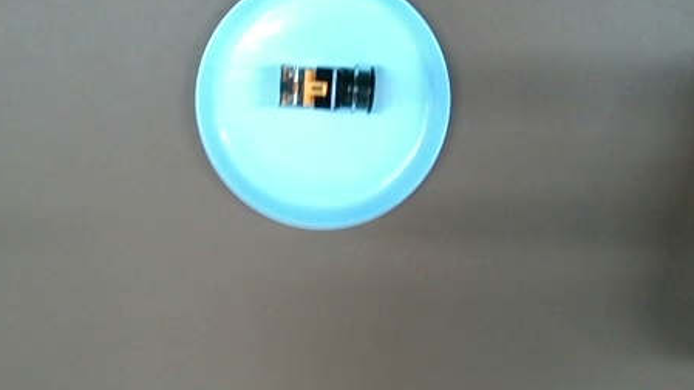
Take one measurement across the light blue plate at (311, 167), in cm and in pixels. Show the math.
Real size ≈ 18.5 cm
Edge pixels: (197, 99), (449, 99)
Size in pixels = 449 − 197 = 252 px
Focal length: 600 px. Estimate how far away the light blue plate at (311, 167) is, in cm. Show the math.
Distance from the camera = focal length × real size / size in pixels = 600 × 18.5 / 252 = 44.0 cm
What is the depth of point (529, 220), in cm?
47.7
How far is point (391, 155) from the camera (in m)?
0.46
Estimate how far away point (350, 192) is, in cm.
46.9
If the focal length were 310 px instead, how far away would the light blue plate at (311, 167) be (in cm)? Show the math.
Distance from the camera = focal length × real size / size in pixels = 310 × 18.5 / 252 = 22.8 cm
